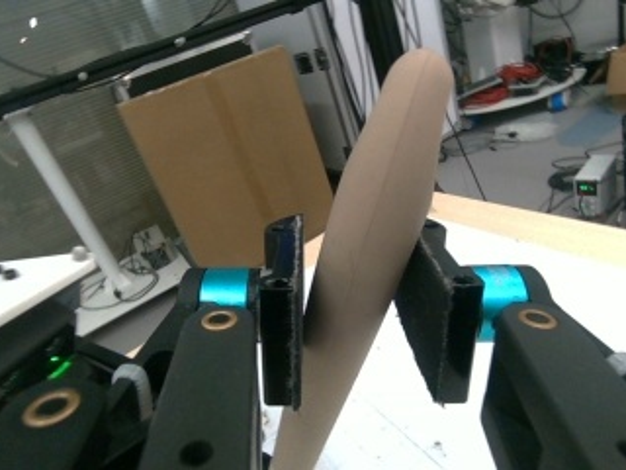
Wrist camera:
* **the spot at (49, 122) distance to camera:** 7 ft.
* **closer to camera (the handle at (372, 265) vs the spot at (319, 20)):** The handle at (372, 265).
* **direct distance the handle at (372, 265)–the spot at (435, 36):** 9 ft.
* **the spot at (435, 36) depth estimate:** 8 ft.
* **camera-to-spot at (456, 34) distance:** 10 ft.
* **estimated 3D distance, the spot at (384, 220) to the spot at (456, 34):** 11 ft.
